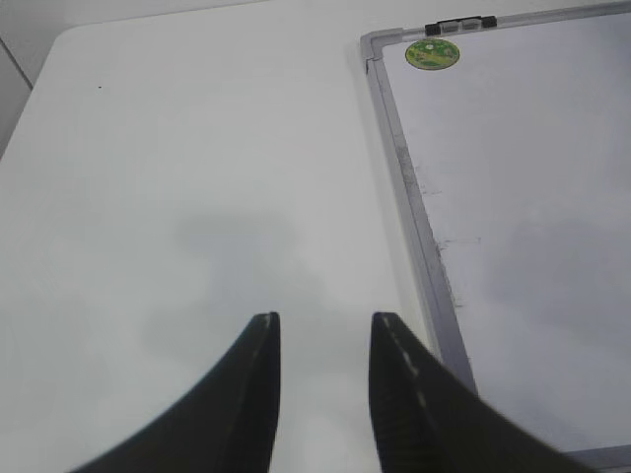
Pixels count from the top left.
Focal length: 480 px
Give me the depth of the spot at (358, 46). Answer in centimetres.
It's 57.5 cm away.
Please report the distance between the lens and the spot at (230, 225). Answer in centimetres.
Somewhere near 41.3 cm.
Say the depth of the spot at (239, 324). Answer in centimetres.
I'd say 35.3 cm.
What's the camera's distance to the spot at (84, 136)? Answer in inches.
Around 19.5 in.
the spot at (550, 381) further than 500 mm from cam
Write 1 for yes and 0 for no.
0
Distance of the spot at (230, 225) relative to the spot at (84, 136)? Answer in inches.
That's roughly 8.0 in.
